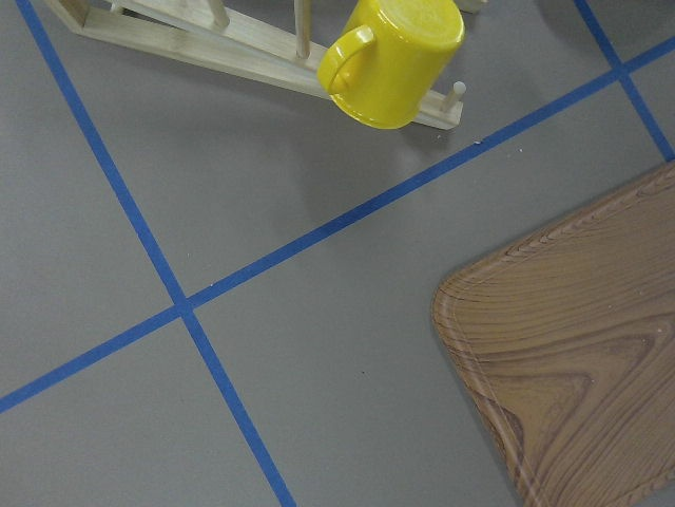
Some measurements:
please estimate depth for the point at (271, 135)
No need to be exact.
39 cm.
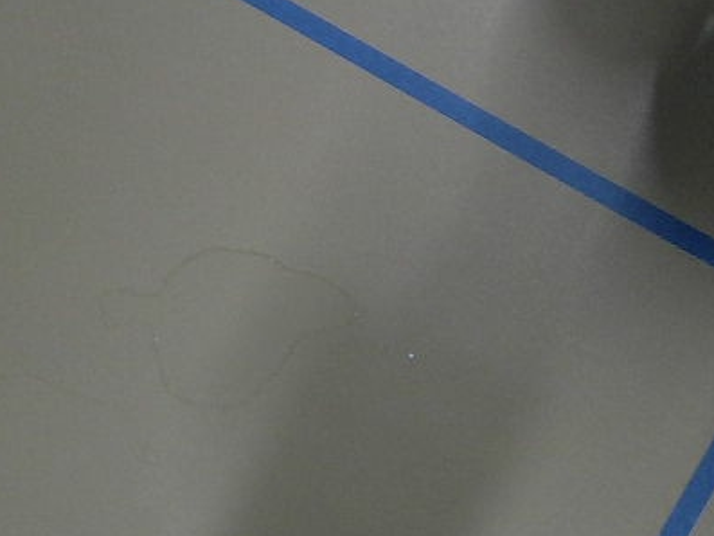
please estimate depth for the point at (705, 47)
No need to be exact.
33 cm.
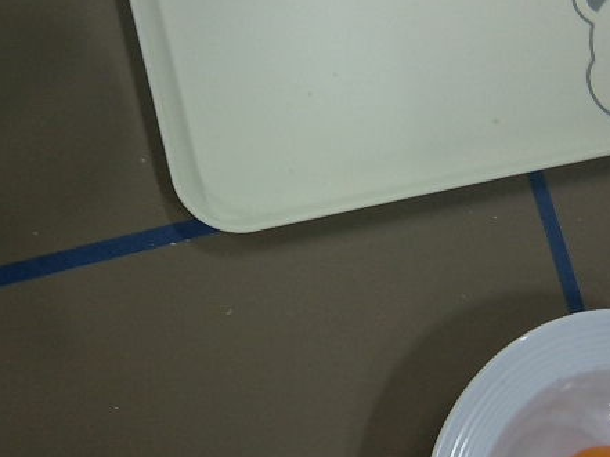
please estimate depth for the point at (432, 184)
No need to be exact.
35 cm.
